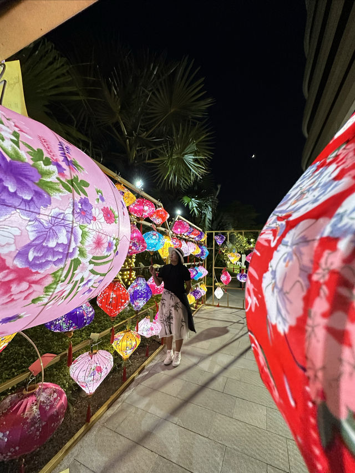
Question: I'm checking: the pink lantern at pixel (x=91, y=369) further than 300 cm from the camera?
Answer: no

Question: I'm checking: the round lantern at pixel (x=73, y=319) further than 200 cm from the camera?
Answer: no

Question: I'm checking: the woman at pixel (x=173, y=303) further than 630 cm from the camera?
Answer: no

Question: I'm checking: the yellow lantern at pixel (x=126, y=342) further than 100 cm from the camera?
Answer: yes

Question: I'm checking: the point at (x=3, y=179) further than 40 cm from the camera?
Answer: yes

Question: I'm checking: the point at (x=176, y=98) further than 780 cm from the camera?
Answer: no

